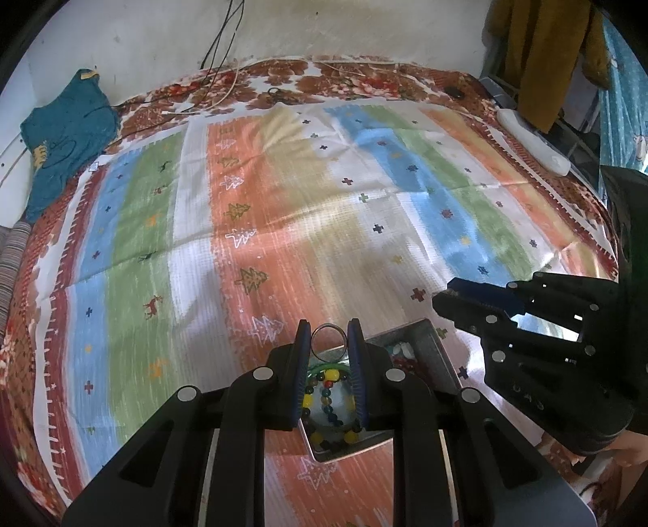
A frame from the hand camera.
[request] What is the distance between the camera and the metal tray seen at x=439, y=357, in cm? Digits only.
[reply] 20.5
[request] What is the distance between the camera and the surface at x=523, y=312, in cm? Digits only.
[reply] 12.0
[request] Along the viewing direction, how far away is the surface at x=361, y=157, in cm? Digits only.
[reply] 44.9
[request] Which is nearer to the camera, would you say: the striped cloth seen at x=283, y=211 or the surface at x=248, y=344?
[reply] surface at x=248, y=344
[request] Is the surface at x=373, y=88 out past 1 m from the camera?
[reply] No.
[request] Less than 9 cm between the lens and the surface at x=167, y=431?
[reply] Yes.
